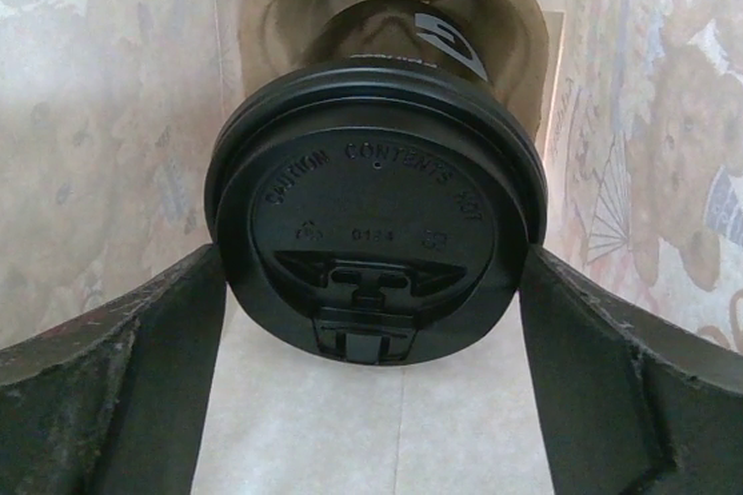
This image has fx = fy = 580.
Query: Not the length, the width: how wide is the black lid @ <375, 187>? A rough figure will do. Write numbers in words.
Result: eight centimetres
